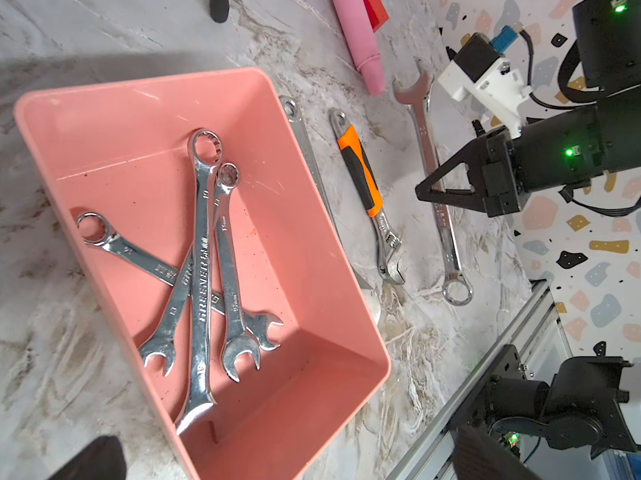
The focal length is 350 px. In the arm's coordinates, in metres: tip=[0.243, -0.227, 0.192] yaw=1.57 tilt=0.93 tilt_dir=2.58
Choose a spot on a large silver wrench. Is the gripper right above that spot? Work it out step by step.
Large silver wrench: pixel (198, 403)
Going straight down, the gripper lands at: (140, 397)
Offset right in the image ≈ 0.038 m
Offset up in the image ≈ -0.005 m
Image right, in the arm's axes = (cos(yaw), sin(yaw)) = (cos(1.57), sin(1.57)) = (0.001, 1.000)
Image up, in the arm's axes = (-sin(yaw), cos(yaw)) = (-1.000, 0.001)
Move = offset right × image right + offset up × image up = 0.038 × (0.001, 1.000) + (-0.005) × (-1.000, 0.001) = (0.005, 0.038) m
New position = tip + move = (0.243, -0.227) + (0.005, 0.038) = (0.248, -0.189) m
Distance to move = √(0.005² + 0.038²) = 0.038 m
Lined up (within 0.02 m)? 0.038 ≥ 0.02, so no
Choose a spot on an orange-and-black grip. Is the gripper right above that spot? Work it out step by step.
Orange-and-black grip: pixel (348, 143)
Going straight down, the gripper lands at: (140, 397)
Offset right in the image ≈ 0.190 m
Offset up in the image ≈ 0.242 m
Image right, in the arm's axes = (cos(yaw), sin(yaw)) = (cos(1.57), sin(1.57)) = (0.001, 1.000)
Image up, in the arm's axes = (-sin(yaw), cos(yaw)) = (-1.000, 0.001)
Move = offset right × image right + offset up × image up = 0.190 × (0.001, 1.000) + 0.242 × (-1.000, 0.001) = (-0.242, 0.190) m
New position = tip + move = (0.243, -0.227) + (-0.242, 0.190) = (0.001, -0.037) m
Distance to move = √((-0.242)² + 0.190²) = 0.308 m
Lined up (within 0.02 m)? 0.308 ≥ 0.02, so no
